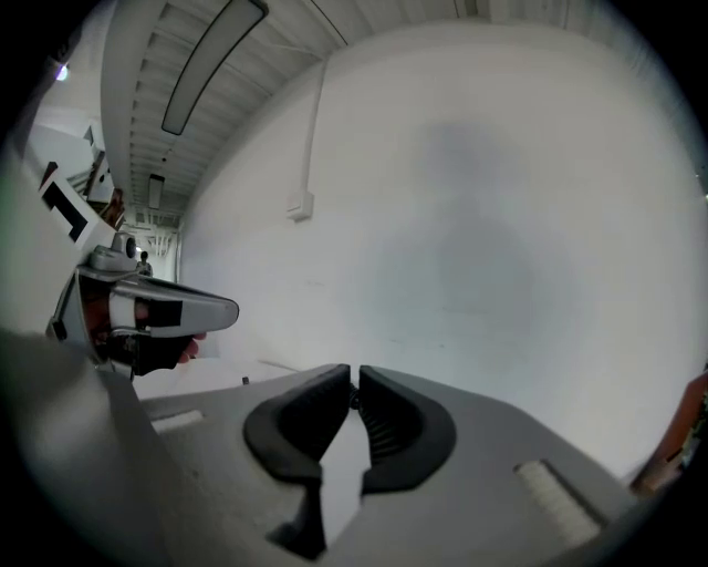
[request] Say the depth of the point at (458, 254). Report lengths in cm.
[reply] 32.3 cm
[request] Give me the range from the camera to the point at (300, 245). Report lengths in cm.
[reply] 54.2 cm
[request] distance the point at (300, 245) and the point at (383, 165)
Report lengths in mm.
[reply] 357 mm
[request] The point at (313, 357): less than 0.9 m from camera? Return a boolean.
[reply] True
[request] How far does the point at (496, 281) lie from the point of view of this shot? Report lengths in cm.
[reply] 28.5 cm
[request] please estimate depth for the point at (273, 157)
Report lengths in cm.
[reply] 65.5 cm
